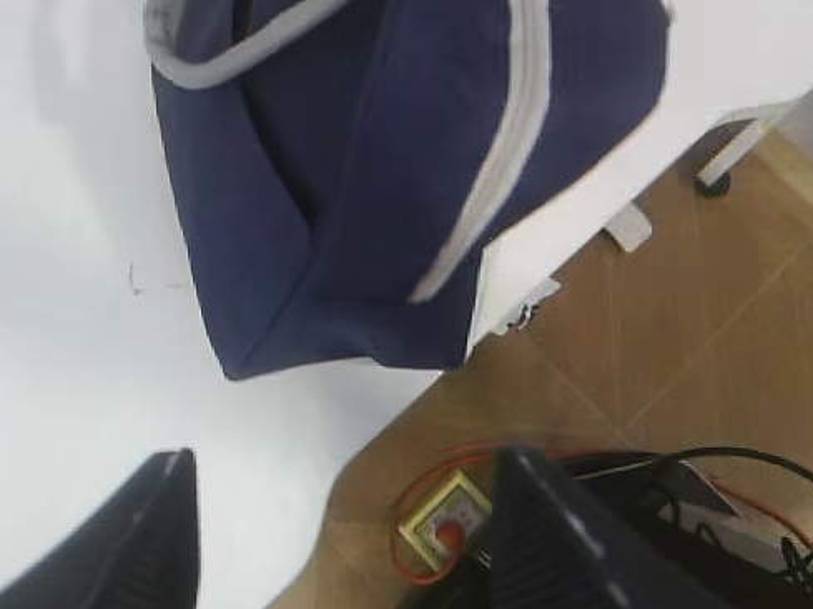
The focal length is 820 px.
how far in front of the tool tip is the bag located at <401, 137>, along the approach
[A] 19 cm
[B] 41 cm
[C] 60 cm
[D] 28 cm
[A]

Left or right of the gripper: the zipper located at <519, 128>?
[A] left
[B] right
[B]

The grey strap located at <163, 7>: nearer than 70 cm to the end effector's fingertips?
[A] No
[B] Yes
[B]

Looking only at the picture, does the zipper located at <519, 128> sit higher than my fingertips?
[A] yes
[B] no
[A]

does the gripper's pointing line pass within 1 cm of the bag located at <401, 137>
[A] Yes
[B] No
[B]

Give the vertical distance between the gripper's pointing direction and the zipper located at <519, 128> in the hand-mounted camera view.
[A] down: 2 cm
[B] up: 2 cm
[B]

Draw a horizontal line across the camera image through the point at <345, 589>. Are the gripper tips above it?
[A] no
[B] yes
[B]

